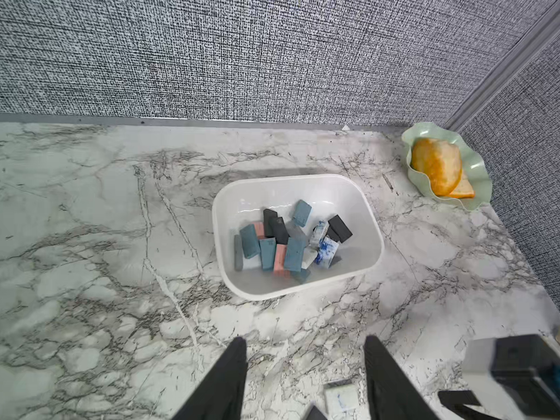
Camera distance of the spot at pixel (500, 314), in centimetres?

40.0 cm

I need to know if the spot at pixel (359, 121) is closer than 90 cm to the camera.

Yes

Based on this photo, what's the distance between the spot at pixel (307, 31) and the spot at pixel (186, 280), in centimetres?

42.3 cm

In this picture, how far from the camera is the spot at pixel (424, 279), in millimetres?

401 mm

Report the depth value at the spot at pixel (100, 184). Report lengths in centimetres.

36.8 cm

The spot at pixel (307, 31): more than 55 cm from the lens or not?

No

